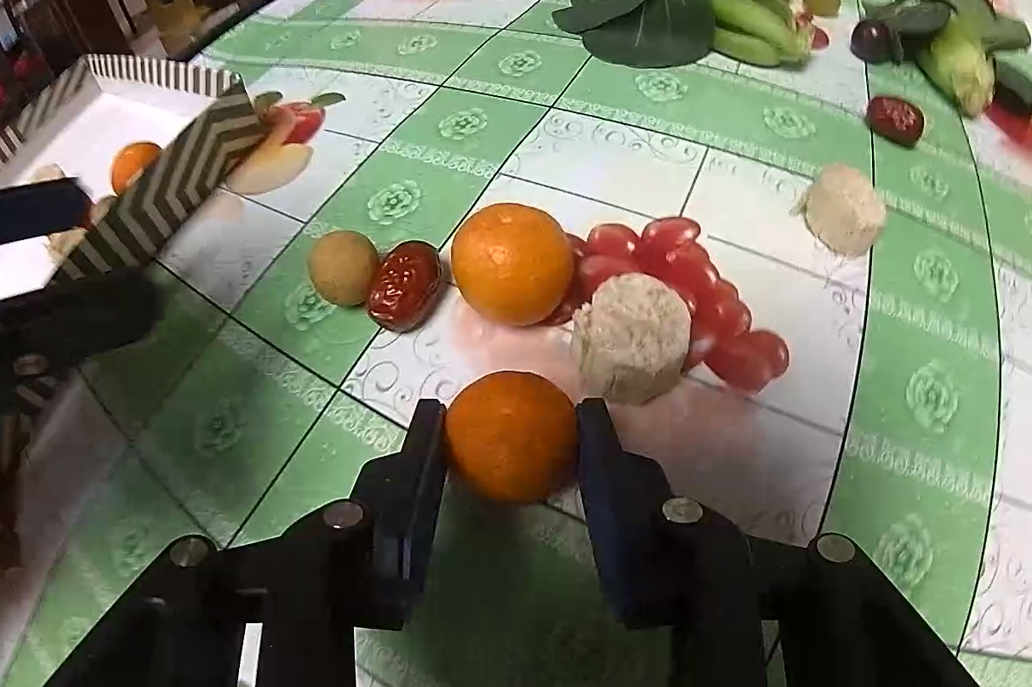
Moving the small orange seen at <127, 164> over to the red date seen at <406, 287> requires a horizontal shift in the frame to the right.
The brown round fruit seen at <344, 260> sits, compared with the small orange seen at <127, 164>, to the right in the photo.
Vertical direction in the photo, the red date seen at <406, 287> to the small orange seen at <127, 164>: up.
